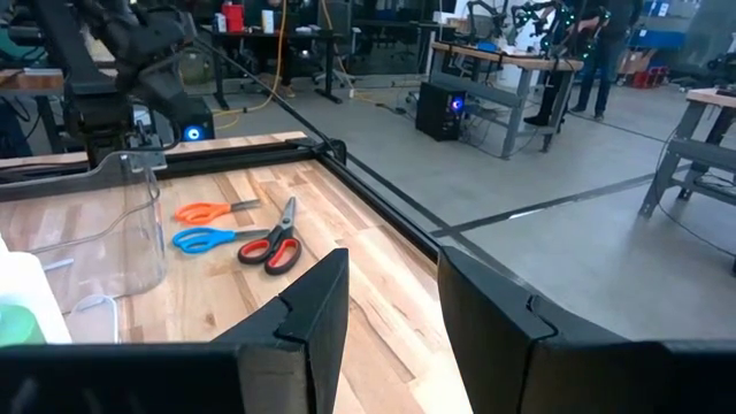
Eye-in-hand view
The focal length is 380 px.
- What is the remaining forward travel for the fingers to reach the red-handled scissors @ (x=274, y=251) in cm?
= 33.3
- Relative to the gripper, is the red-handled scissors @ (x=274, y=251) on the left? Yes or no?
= yes
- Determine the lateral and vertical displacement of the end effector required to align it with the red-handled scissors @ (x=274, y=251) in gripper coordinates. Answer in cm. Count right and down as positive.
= -12.8, 16.7
